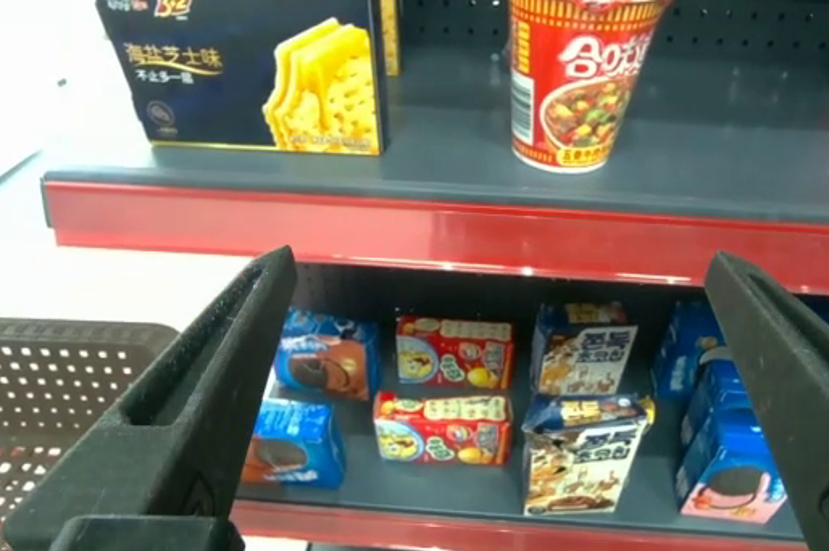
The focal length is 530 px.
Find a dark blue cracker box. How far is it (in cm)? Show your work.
Position in the image: (324, 361)
Edge pixels: (323, 391), (335, 318)
Span in the image = √((335 − 323)² + (391 − 318)²) = 74 px
Actual span ≈ 10.1 cm
Distance from the camera = focal length × actual span / span in the image = 530 × 10.1 / 74 = 72.3 cm
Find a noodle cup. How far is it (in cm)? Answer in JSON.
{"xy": [579, 39], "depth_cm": 28.0}
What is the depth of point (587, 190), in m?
0.322
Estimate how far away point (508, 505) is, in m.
0.616
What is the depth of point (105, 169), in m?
0.328
